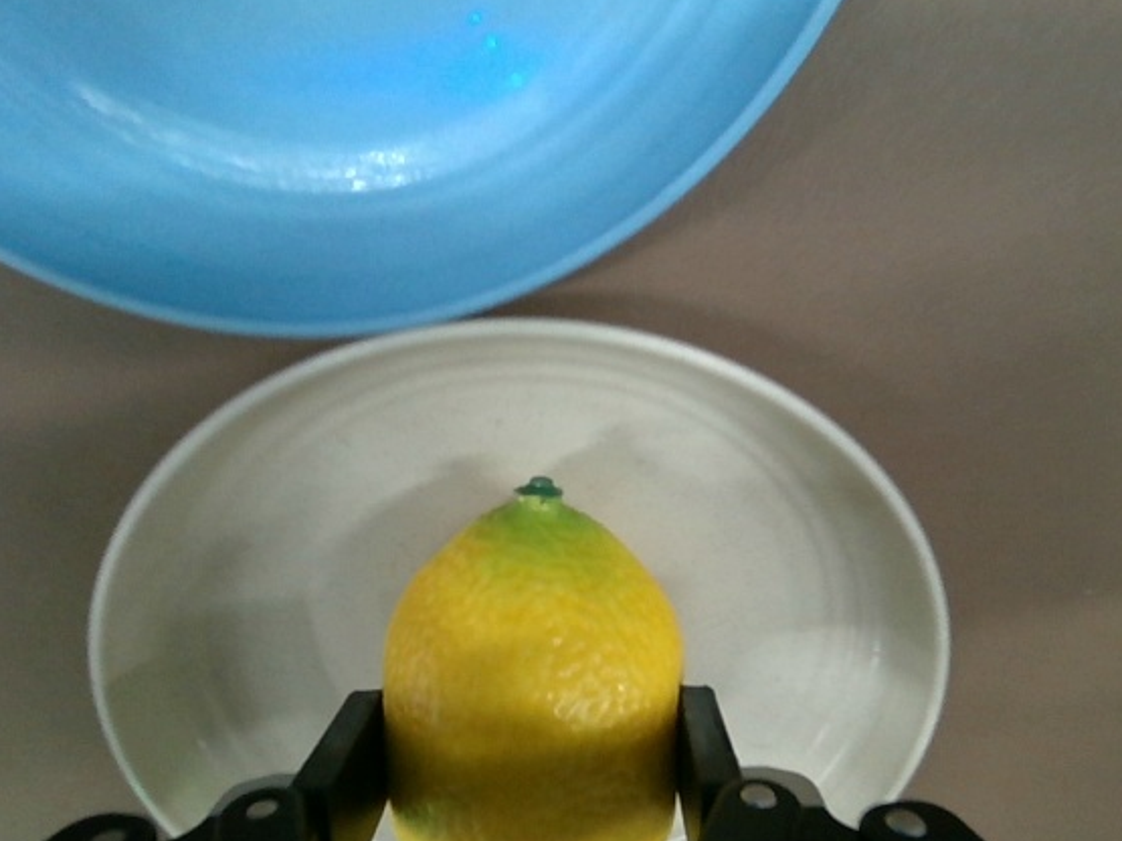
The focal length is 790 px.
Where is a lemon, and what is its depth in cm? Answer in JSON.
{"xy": [534, 676], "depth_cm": 13.4}
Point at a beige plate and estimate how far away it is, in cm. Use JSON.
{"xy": [801, 532], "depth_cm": 17.5}
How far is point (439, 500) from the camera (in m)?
0.173
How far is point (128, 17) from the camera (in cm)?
13.2
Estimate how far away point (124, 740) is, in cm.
18.1
